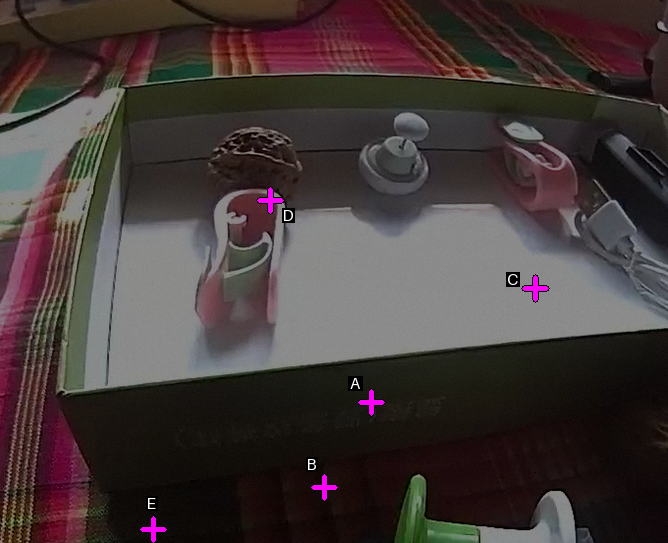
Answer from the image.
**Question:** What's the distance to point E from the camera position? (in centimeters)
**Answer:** 12.4

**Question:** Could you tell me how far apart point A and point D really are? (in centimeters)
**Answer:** 8.7

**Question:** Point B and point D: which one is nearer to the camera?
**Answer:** point B

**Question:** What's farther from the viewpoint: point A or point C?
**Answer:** point C

